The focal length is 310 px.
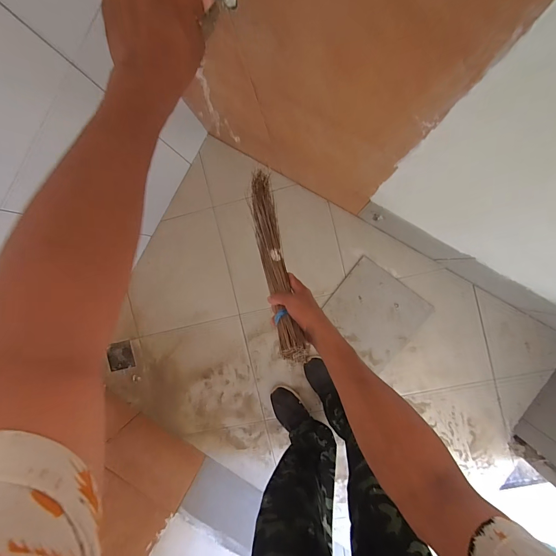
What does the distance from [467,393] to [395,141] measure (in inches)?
43.02

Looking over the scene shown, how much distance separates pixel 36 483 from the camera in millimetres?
145

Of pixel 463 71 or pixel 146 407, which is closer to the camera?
pixel 463 71

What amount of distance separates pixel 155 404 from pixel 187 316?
40.5 centimetres

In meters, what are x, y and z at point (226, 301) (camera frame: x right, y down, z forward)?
(-0.208, 0.095, 1.252)

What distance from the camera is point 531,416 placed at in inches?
43.57

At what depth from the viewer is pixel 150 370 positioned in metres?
1.316

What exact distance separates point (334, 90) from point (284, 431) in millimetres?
1203

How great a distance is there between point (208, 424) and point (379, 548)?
0.901 metres

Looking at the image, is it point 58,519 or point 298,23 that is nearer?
point 58,519

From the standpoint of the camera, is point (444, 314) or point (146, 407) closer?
point (444, 314)

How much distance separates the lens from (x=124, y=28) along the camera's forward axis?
282mm

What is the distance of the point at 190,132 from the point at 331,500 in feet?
4.492

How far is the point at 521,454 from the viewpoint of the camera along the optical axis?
1.115 metres

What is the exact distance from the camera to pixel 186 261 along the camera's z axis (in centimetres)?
129.1

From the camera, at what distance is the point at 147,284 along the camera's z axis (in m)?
1.301

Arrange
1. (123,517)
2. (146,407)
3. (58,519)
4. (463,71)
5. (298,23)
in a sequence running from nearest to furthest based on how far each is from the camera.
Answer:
(58,519), (463,71), (298,23), (123,517), (146,407)

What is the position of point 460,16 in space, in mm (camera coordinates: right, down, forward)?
(140, -201, 238)

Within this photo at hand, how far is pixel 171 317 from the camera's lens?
4.250 feet

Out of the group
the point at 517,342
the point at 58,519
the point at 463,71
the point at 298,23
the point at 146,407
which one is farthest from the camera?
the point at 146,407

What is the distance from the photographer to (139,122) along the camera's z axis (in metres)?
0.263

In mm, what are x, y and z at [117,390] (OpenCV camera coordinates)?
(-689, 484, 1331)

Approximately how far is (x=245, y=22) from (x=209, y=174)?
84.9 centimetres
